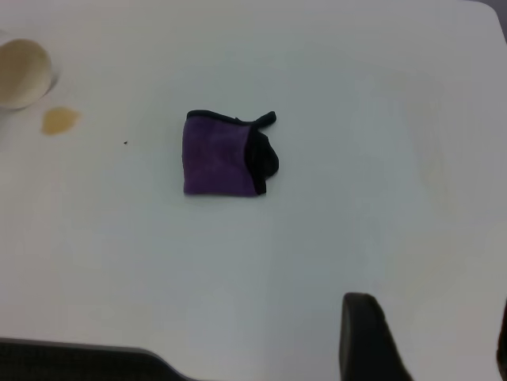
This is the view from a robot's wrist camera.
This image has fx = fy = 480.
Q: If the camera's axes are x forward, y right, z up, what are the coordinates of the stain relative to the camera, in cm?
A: (60.7, -23.8, 9.4)
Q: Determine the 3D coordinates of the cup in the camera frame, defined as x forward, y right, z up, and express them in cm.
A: (62.0, -29.0, 15.7)
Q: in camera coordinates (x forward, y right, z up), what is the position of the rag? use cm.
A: (57.0, -3.1, 4.8)
